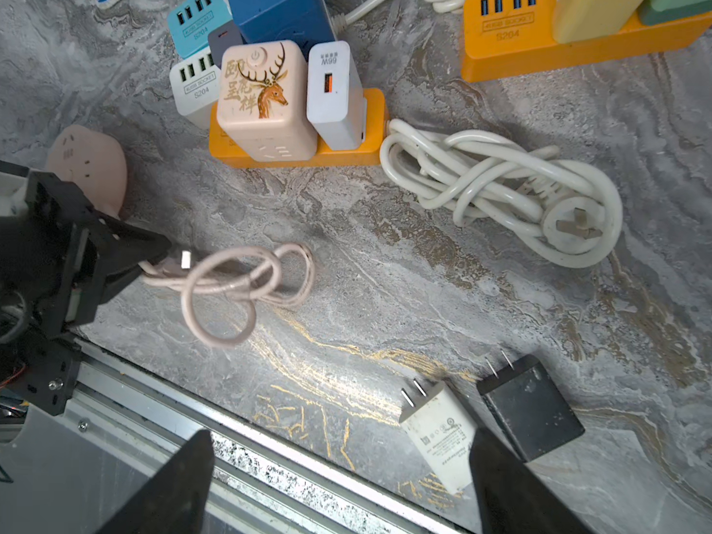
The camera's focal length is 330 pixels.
1. In the end effector frame, what up/down move lines me up with the cream cube socket seen at [263, 81]?
up by 9.2cm
2. Give me the in-plane correction for aiming the gripper at the white plug seen at [335, 87].
left by 1.0cm / up by 8.8cm
3. How far away along the pointing direction is the white plug seen at [335, 87] from the gripper fingertips?
18.0cm
4. Sideways move to line up with the orange power strip seen at [510, 44], please.
right by 11.8cm
5. If the hand keeps moving straight where it points, how far until the fingertips are level with the orange power strip seen at [510, 44]?
22.1cm
